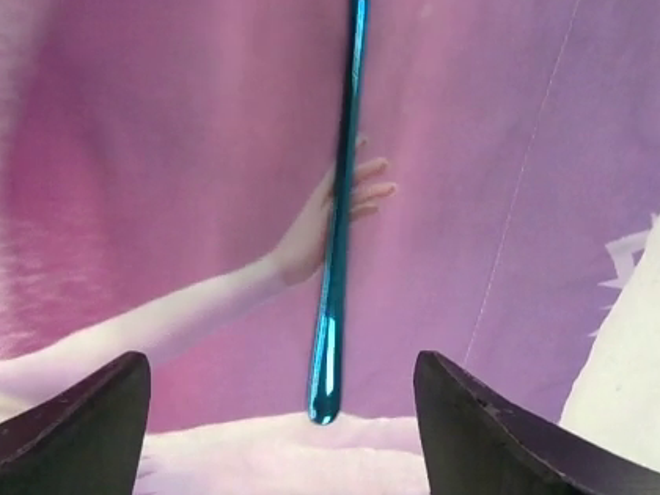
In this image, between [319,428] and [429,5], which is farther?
[319,428]

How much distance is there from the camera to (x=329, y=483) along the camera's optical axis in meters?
0.234

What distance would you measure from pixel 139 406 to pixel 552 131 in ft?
0.416

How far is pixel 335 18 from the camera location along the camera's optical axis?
14.5 centimetres

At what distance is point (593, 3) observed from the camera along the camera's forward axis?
0.153 meters

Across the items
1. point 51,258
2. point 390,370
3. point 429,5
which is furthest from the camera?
point 390,370

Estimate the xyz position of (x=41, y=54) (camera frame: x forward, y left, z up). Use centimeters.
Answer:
(13.8, 6.6, 4.4)

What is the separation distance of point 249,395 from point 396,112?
0.345 ft

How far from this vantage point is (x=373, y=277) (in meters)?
0.187

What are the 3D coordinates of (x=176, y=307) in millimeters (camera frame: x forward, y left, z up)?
(183, 46, -18)

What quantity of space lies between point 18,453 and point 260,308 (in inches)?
4.30

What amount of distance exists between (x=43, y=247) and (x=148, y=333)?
0.136ft

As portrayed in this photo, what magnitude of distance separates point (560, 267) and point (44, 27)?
0.516 ft

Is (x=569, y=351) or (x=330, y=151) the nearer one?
(x=330, y=151)

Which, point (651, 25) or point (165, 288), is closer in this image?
point (651, 25)

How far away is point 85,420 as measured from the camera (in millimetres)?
98

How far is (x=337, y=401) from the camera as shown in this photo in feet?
0.695

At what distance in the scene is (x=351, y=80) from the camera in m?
0.154

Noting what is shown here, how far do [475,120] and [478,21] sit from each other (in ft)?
0.082

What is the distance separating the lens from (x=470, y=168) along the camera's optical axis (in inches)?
6.77

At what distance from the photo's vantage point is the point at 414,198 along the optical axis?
0.572 ft

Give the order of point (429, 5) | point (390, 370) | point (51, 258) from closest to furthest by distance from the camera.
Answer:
point (429, 5), point (51, 258), point (390, 370)

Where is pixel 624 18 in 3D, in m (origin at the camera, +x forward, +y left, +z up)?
(0.156, -0.072, 0.056)
